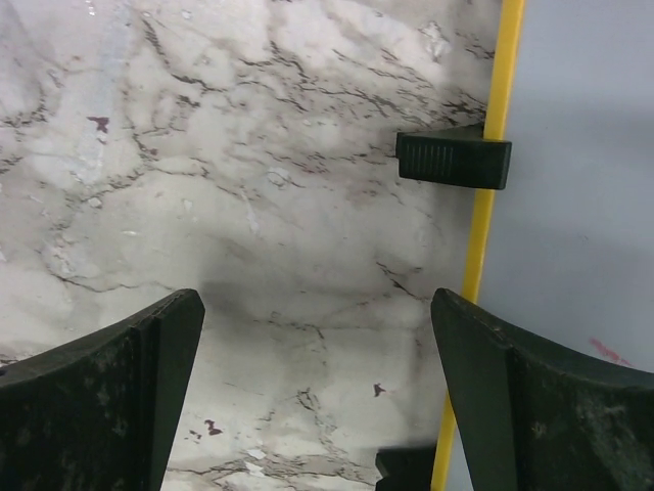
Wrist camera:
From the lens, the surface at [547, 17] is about 5.1 inches away.
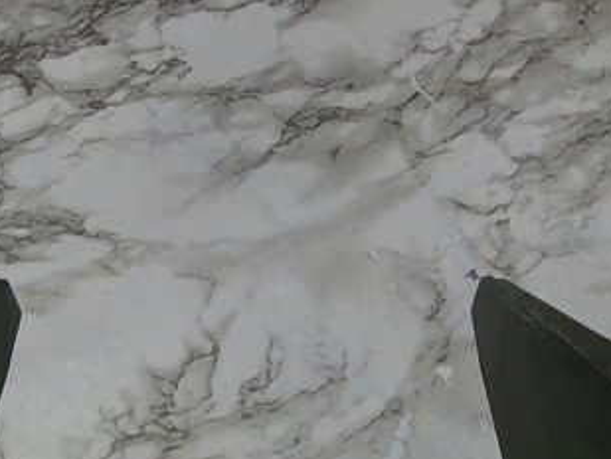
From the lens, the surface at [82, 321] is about 12.8 inches away.
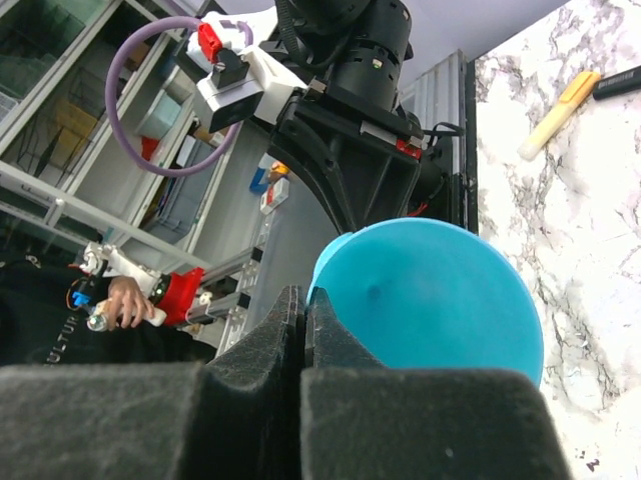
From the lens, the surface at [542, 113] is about 19.4 inches away.
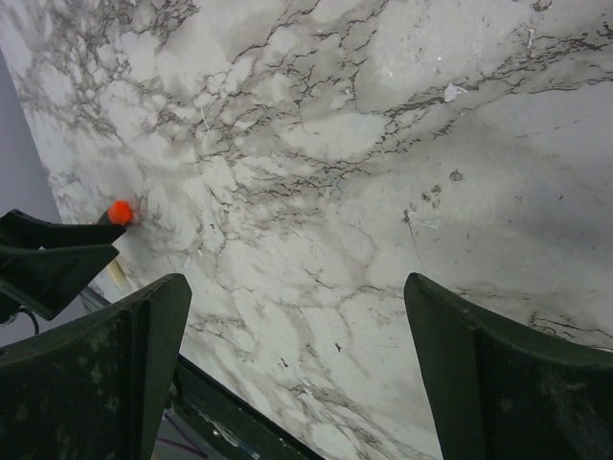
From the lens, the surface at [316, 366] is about 11.9 inches away.
